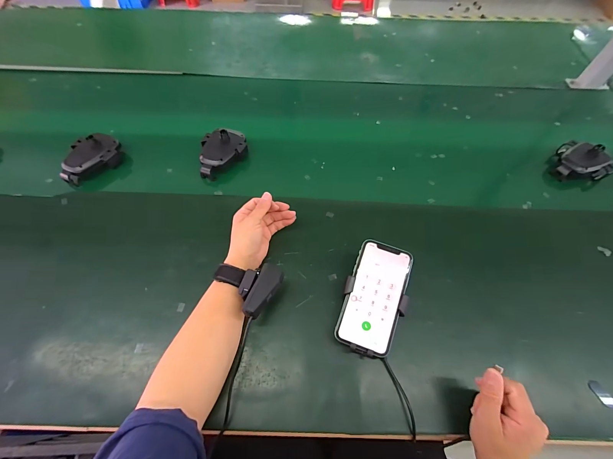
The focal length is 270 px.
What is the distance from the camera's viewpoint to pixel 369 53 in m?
0.742

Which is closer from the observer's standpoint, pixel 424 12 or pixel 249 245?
pixel 249 245

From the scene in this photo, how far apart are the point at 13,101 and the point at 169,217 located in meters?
0.914

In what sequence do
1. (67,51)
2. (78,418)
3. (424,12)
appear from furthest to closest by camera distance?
1. (424,12)
2. (67,51)
3. (78,418)

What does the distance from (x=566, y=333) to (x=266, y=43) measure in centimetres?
90.3

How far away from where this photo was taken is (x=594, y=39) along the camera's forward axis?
2.400 ft

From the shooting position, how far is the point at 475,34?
2.576 feet

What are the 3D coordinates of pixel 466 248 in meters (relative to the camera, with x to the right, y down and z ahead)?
(0.263, 0.032, 0.449)

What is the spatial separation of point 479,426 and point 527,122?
64.0cm

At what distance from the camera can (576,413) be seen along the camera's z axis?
33.7cm

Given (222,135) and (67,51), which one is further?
(67,51)

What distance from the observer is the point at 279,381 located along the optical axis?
35.9 cm

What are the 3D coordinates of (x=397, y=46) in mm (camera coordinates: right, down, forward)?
(253, -511, 759)

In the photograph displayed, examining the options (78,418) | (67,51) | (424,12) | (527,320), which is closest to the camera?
(78,418)

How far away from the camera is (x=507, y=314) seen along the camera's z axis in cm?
40.8

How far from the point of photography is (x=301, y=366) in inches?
14.60

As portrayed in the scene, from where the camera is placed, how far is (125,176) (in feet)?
1.816

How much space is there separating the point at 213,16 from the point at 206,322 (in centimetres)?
92.5

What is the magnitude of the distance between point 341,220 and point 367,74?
0.469m

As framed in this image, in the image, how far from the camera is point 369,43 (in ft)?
2.472

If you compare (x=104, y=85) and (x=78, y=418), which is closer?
(x=78, y=418)

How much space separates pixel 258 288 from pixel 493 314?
1.146ft

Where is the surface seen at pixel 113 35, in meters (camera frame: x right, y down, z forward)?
(-0.655, -0.662, 0.929)
